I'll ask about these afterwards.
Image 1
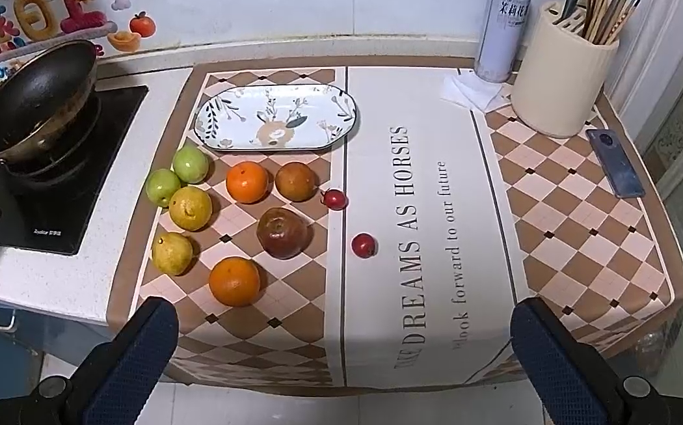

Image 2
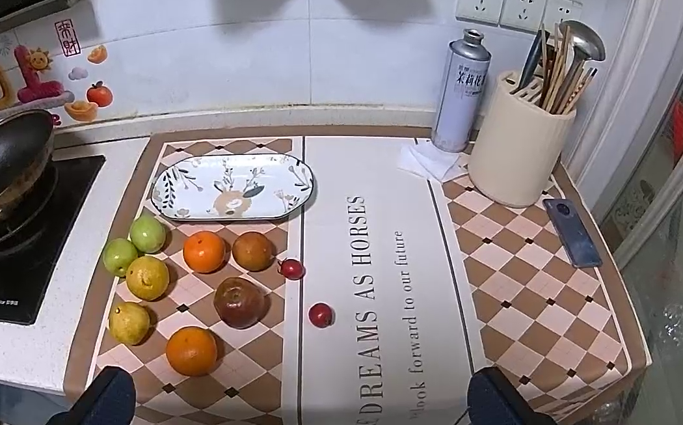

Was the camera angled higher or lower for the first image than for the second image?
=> Lower.
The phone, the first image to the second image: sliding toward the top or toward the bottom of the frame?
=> Toward the bottom.
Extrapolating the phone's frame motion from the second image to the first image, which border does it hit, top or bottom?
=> Top.
